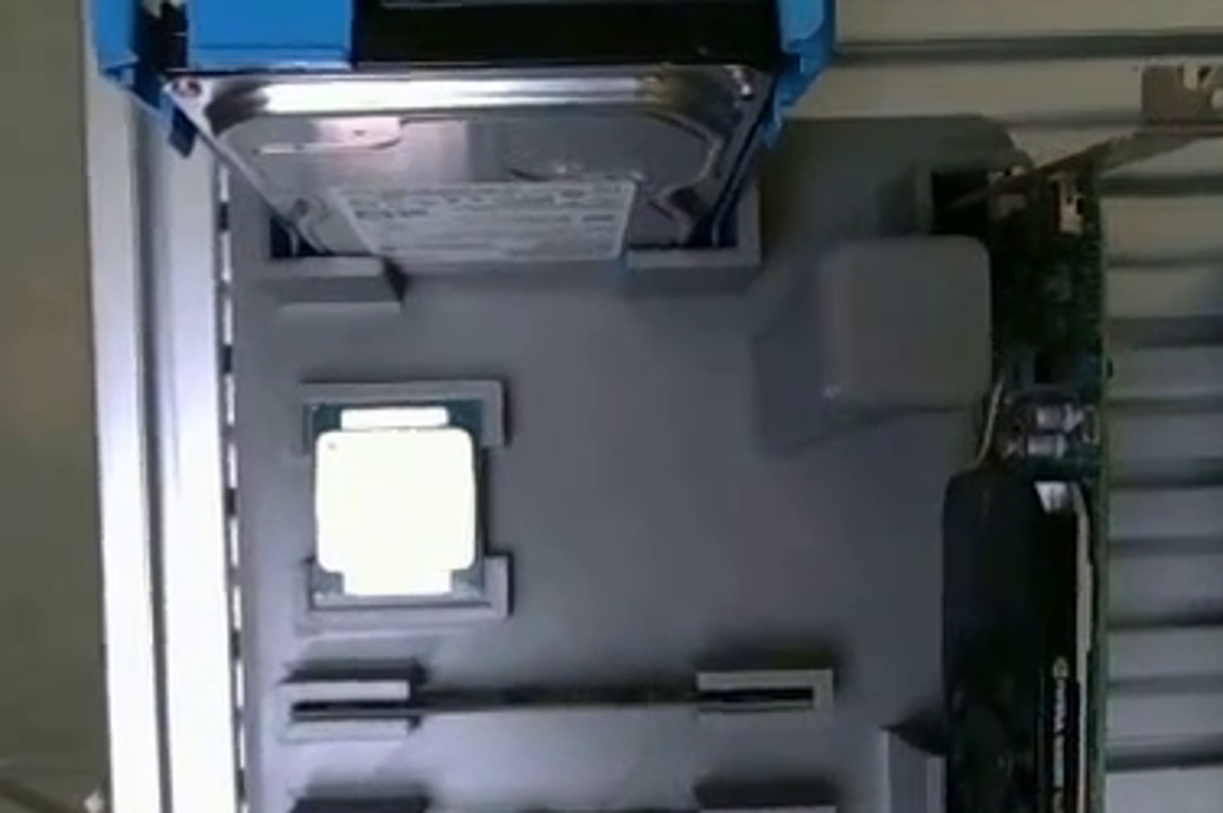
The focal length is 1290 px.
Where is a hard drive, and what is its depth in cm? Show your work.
Location: (440, 115)
Opposite edges: (143, 99), (791, 103)
Size in pixels = √((791 - 143)² + (103 - 99)²) = 648 px
Physical size ≈ 11.2 cm
Distance = focal length × physical size / size in pixels = 1290 × 11.2 / 648 = 22.3 cm
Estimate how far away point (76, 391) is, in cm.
122.2
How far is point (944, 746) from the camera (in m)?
0.326
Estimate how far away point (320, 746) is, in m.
0.352
